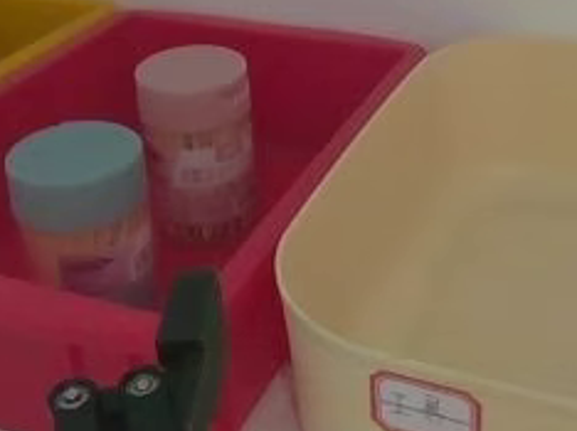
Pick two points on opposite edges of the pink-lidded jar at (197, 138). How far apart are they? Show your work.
Physical span ~ 8.7 cm
Opposite edges: (189, 48), (206, 239)
Apparent span = sqrt((206 - 189)**2 + (239 - 48)**2) = 192 px
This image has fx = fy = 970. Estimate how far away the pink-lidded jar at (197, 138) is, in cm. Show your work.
Distance from the camera = focal length * physical span / apparent span = 970 * 8.7 / 192 = 44.0 cm
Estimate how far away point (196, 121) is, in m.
0.414
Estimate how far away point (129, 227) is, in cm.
35.3
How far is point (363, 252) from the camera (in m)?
0.389
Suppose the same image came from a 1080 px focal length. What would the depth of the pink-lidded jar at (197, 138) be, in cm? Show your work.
Distance from the camera = focal length * physical span / apparent span = 1080 * 8.7 / 192 = 48.9 cm
